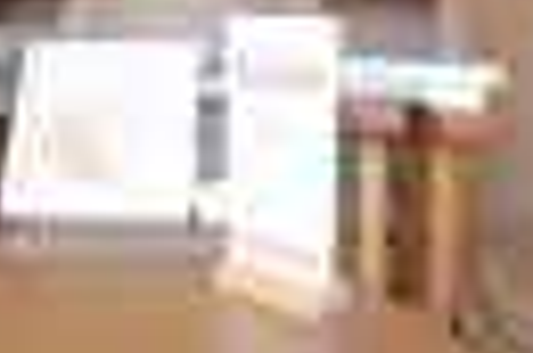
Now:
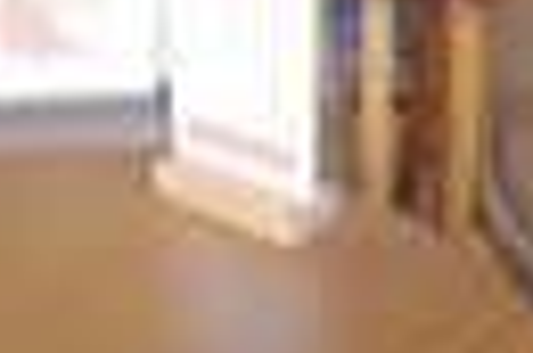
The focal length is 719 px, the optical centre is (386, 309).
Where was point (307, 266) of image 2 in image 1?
[326, 336]
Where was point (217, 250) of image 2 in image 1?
[263, 322]
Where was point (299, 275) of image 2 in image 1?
[320, 341]
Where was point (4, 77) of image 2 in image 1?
[54, 196]
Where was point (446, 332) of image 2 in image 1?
out of view
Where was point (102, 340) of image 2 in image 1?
out of view
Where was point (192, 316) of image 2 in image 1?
out of view
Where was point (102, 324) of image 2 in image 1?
out of view
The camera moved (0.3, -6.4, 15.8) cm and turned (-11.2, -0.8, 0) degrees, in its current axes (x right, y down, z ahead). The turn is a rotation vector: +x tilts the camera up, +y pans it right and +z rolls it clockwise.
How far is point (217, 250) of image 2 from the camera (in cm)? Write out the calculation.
Same point in image 1: (263, 322)
Lens distortion: small
Without the rotation = (263, 322) rotated by (11.2, 0.8, 0) degrees = (271, 180)
Shift in y = 180 − 250 = -70 px
Pixels from centre = 180 − 309 = -129 px
Depth = (focal length × move down − pixels from centre × move ahead) / shift = (719 × (-6.4) − (-129) × 15.8) / (-70) = (-4601.6 − (-2038.2)) / (-70) = -2563.4 / (-70) = 36.6 cm
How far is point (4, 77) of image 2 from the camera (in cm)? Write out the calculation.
Same point in image 1: (54, 196)
Lens distortion: too large to triangulate
Depth ≈ 79.0 cm
